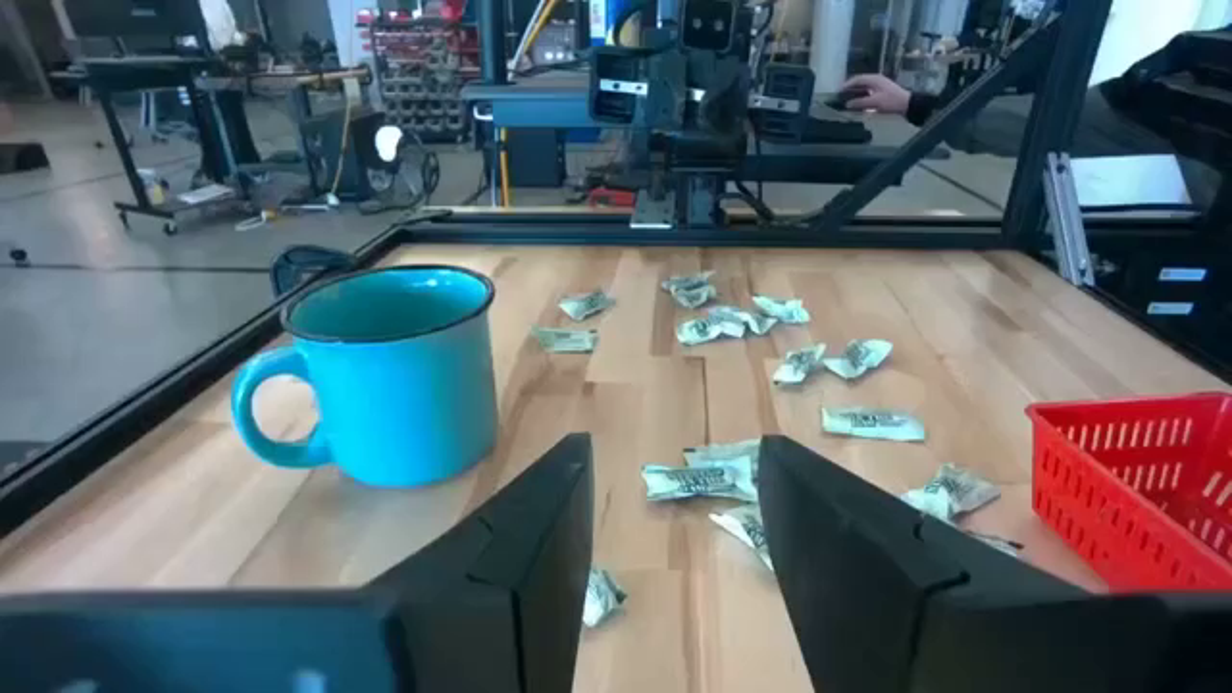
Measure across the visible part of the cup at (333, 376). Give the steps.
Physical span: about 12.4 cm
Edges: (239, 376), (493, 376)
Span in pixels = 493 - 239 = 254 px
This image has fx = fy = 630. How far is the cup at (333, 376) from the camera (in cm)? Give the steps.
Distance from the camera = focal length * physical span / span in pixels = 630 * 12.4 / 254 = 30.8 cm
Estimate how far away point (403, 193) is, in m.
3.615
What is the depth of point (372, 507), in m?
0.327
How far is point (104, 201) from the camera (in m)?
3.534
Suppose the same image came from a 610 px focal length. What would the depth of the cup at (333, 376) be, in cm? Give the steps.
Distance from the camera = focal length * physical span / span in pixels = 610 * 12.4 / 254 = 29.8 cm
